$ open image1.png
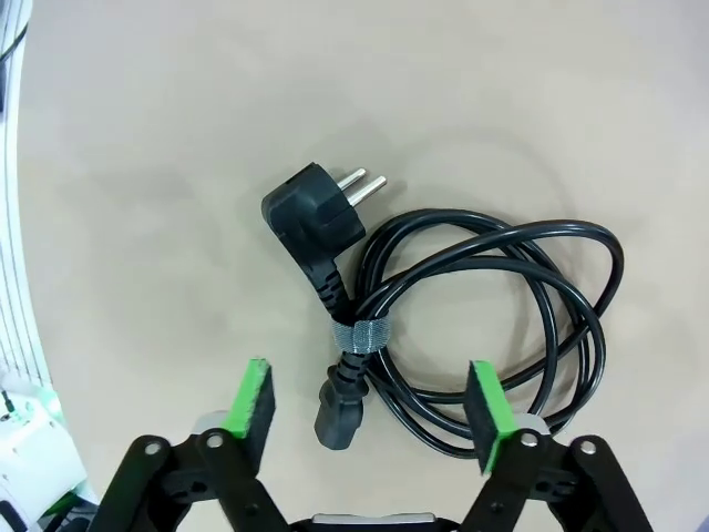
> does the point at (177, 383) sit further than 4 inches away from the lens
yep
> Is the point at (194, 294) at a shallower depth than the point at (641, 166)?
nope
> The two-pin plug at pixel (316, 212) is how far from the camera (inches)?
5.7 inches
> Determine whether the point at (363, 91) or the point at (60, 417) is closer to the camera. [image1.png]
the point at (363, 91)
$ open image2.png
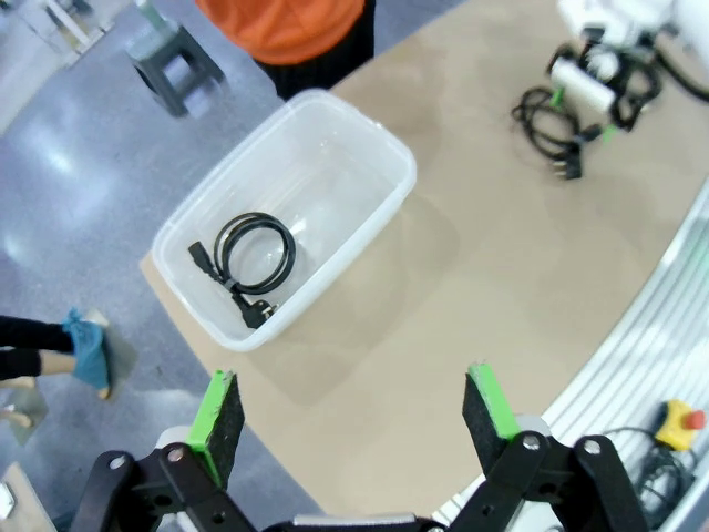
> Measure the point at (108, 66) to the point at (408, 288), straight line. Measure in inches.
106.5 inches
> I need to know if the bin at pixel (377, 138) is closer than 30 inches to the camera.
yep
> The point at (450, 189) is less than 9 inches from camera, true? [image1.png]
yep
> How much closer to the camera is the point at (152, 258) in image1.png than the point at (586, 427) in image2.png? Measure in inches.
15.8 inches
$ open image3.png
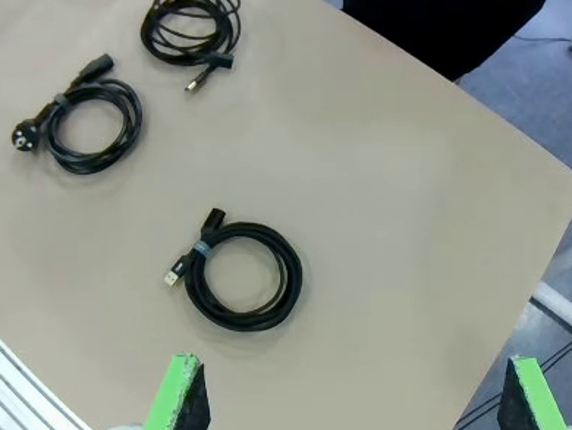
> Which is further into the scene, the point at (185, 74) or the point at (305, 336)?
the point at (185, 74)
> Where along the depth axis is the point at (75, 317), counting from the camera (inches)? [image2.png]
58.6 inches
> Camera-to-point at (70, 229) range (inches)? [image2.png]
70.2 inches
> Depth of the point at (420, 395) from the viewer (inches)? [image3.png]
21.0 inches
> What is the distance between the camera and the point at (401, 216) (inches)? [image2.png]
22.9 inches
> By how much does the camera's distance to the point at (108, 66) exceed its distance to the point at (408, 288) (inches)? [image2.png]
60.6 inches
